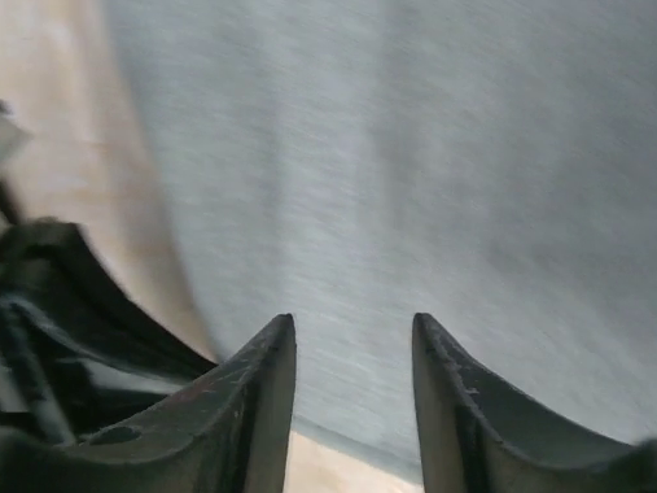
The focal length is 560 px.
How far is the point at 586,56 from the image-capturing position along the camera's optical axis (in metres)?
0.131

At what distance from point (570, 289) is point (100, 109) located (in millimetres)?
238

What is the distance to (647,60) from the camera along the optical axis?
0.123 meters

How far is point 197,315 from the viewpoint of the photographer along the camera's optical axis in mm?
294

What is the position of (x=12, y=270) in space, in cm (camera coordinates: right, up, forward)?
(-11.4, -0.9, 21.1)

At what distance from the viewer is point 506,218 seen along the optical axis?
16.0cm

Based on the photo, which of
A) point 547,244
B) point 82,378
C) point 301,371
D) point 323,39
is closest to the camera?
point 547,244

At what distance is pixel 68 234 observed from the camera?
0.766ft

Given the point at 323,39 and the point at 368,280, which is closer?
the point at 323,39

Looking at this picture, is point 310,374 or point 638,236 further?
point 310,374

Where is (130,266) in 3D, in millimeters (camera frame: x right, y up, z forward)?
(-111, -11, 324)

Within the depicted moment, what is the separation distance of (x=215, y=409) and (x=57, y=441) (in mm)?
174

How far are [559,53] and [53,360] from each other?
20.3 cm

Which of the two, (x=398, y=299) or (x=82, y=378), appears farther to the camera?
(x=82, y=378)

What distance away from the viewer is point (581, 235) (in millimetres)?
147

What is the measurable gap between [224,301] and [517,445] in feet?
0.719

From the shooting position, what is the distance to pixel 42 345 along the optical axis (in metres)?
0.215

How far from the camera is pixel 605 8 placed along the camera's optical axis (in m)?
0.125

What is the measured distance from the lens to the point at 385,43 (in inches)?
6.58

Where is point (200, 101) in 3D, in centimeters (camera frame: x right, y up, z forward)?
(-5.2, 5.9, 23.3)

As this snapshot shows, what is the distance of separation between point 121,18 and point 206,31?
57 mm

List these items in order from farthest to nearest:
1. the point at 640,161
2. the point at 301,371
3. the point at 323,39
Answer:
1. the point at 301,371
2. the point at 323,39
3. the point at 640,161

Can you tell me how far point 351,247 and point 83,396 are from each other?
126 mm
